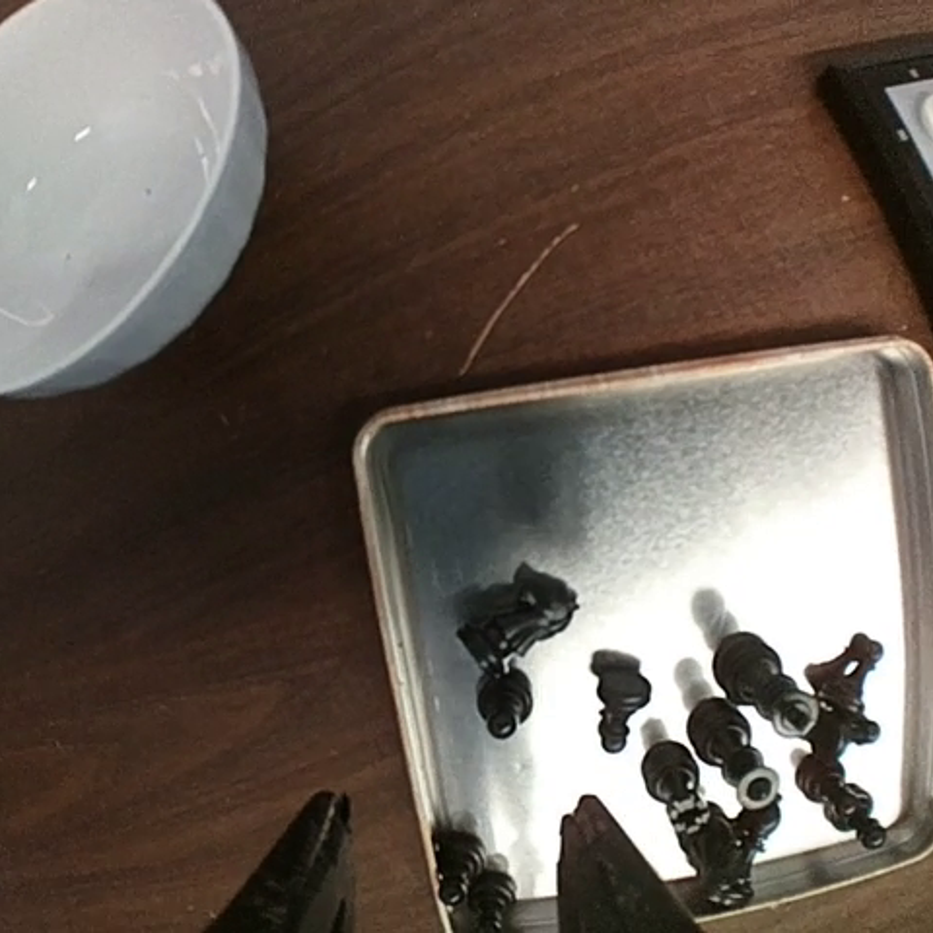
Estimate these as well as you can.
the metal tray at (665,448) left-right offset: right: 58 mm
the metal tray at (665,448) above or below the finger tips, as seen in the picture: above
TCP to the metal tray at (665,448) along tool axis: 101 mm
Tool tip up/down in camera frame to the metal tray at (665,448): up
